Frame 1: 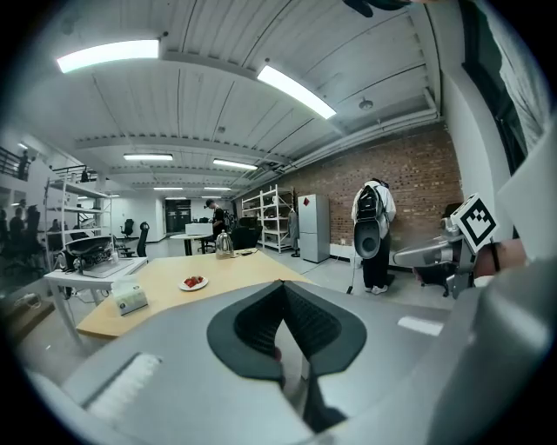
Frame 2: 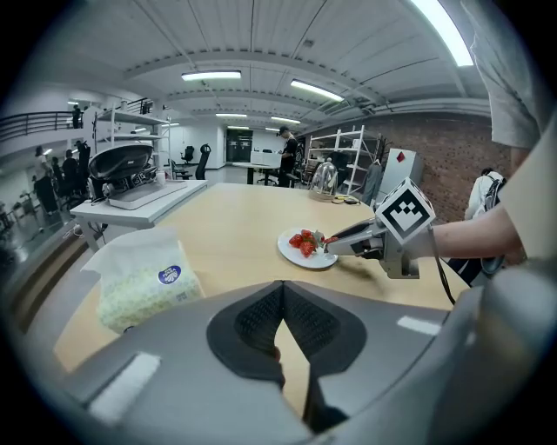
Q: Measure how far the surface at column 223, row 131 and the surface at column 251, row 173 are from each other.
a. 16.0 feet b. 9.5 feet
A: a
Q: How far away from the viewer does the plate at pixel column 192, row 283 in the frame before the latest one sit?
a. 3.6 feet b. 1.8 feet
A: b
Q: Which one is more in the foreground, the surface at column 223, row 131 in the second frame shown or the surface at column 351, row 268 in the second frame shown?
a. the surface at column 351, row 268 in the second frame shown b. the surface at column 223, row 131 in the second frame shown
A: a
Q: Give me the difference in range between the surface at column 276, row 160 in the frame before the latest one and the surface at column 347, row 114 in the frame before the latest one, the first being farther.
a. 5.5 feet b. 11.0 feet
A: a
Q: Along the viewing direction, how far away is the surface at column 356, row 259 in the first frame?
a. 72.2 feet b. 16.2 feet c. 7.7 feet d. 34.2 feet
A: c
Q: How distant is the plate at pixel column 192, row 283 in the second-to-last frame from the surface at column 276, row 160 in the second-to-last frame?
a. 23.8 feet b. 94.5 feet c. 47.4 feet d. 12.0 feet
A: d
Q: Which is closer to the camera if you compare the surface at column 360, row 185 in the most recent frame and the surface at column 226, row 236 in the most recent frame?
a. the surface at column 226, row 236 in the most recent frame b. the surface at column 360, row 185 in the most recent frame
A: a
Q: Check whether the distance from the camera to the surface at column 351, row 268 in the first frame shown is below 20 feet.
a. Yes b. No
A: a
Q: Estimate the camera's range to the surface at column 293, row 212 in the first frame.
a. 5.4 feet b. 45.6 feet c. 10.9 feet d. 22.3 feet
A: c
